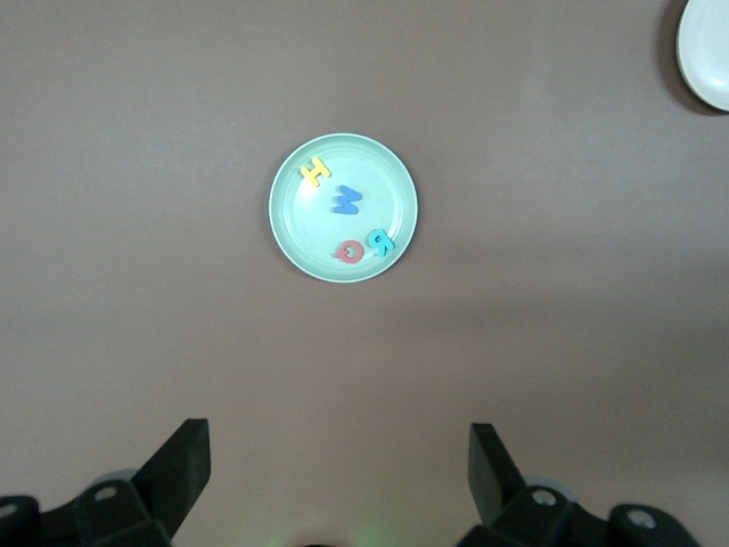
Which half of the photo could you skip when looking for the part of the cream plate at (709,58), right or left? Return JSON.
Answer:
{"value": "left"}
Using clock directions with 12 straight ahead, is the cream plate at (709,58) nearer 9 o'clock or 3 o'clock for someone behind the camera facing the same way? Return JSON.
Answer:
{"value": "3 o'clock"}
